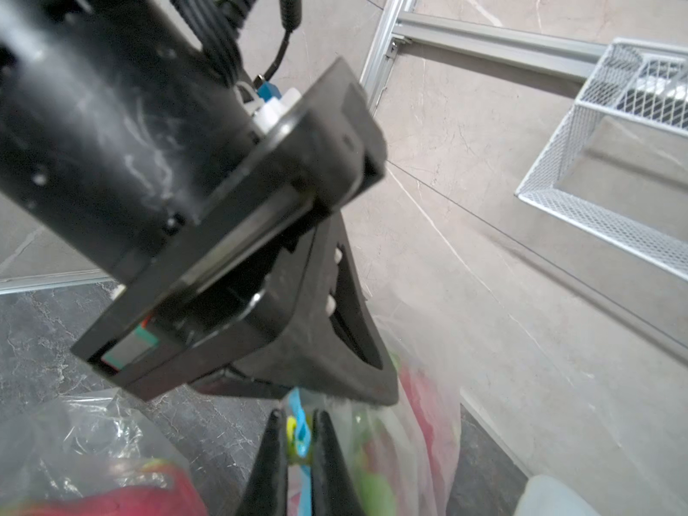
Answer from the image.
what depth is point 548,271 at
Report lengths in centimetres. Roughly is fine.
I'd say 42cm.

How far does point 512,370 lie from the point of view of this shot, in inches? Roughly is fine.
18in, roughly.

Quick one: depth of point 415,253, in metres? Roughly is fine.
Approximately 0.55m.

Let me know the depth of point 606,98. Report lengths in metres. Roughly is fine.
Roughly 0.30m from the viewpoint.

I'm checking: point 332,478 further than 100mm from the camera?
no

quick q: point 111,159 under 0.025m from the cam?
no

